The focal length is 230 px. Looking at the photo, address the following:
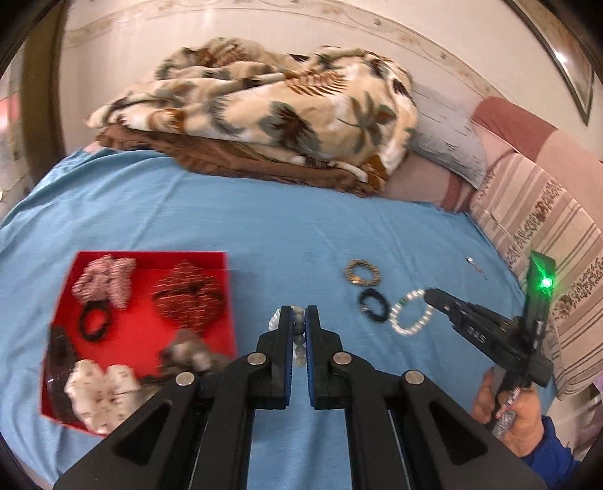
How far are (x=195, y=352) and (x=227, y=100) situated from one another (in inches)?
19.65

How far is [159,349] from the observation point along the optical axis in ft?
0.677

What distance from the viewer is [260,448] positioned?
163mm

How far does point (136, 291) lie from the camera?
244mm

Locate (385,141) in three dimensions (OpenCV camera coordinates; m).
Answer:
(0.212, -0.274, 0.498)

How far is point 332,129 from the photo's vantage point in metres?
0.450

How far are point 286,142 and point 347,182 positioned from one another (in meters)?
0.191

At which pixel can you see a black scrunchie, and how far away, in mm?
(372, 303), 332 mm

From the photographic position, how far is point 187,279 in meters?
0.249

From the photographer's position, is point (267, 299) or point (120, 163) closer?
point (267, 299)

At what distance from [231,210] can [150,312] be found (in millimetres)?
240

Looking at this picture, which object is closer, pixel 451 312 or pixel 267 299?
pixel 451 312

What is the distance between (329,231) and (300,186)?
6.53 inches

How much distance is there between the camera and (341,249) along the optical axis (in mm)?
404

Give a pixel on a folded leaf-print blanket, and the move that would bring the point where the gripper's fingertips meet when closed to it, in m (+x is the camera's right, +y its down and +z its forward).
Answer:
(271, 113), offset (-0.058, -0.324, 0.287)

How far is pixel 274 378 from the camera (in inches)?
2.84

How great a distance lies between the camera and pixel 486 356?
0.285 metres

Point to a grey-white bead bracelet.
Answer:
(297,331)

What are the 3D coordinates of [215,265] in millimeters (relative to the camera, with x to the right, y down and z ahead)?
(-115, 17, 299)

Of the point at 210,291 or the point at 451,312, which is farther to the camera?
the point at 210,291
